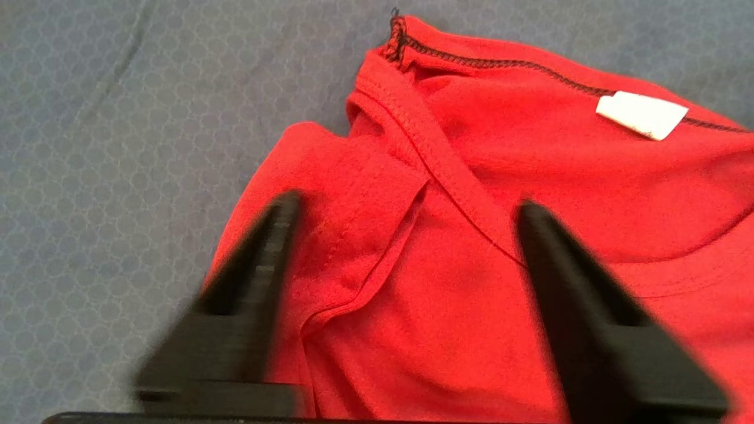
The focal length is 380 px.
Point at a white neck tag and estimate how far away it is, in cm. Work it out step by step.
Position in the image: (641, 113)
Edges: (599, 100), (676, 125)
Apparent size = √((676 - 599)² + (125 - 100)²) = 81 px
Actual size ≈ 3.2 cm
Distance from the camera = focal length × actual size / apparent size = 380 × 3.2 / 81 = 15.0 cm
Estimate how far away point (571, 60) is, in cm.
16.2
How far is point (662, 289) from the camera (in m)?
0.155
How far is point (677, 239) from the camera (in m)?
0.160
